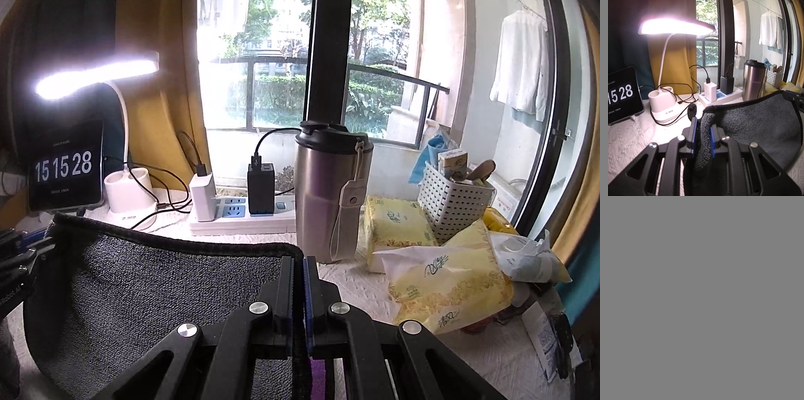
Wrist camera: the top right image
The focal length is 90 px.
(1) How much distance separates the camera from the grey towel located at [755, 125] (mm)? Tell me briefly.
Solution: Approximately 137 mm.
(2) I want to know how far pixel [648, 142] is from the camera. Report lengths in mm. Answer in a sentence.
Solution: It's 183 mm away.
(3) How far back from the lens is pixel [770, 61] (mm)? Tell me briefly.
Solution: 1661 mm from the camera.
